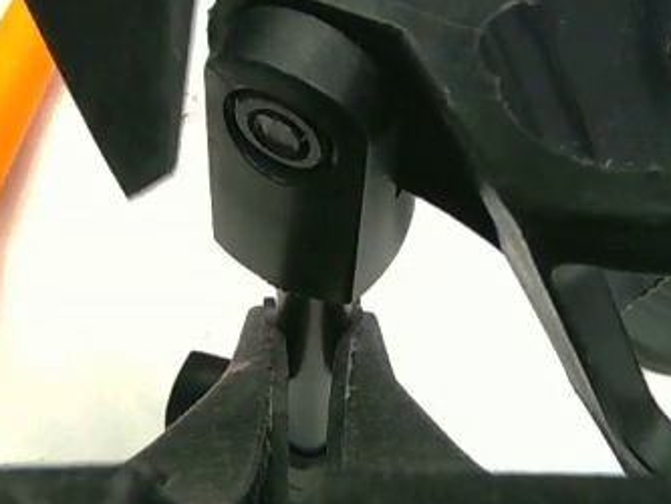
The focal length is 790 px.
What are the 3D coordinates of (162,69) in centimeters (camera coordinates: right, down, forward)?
(-3.2, -3.4, 14.7)

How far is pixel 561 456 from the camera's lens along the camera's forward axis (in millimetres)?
347

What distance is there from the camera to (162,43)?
145 mm

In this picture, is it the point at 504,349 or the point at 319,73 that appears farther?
the point at 504,349

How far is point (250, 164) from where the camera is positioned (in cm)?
9.3

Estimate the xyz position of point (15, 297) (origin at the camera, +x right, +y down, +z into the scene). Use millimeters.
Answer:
(-141, 20, 351)

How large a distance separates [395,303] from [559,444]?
9.6cm

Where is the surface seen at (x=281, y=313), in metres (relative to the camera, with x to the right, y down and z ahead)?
(-0.009, 0.010, 0.127)

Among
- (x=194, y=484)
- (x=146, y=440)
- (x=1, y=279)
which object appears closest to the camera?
(x=194, y=484)

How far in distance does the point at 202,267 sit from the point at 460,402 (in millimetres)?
132

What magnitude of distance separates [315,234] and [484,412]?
27.2cm

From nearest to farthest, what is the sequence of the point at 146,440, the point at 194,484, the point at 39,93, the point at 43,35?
the point at 194,484
the point at 43,35
the point at 146,440
the point at 39,93

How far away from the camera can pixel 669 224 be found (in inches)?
2.56

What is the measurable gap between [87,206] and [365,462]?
0.320m

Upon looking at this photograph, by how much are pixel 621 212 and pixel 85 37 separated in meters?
0.119

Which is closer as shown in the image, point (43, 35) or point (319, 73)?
point (319, 73)

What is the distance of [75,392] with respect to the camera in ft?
1.105

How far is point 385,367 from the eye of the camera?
0.374 feet

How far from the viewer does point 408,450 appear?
0.084 meters

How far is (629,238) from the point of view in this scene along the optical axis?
68 millimetres

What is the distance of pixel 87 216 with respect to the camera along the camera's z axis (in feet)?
1.219

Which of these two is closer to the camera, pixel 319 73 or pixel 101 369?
pixel 319 73
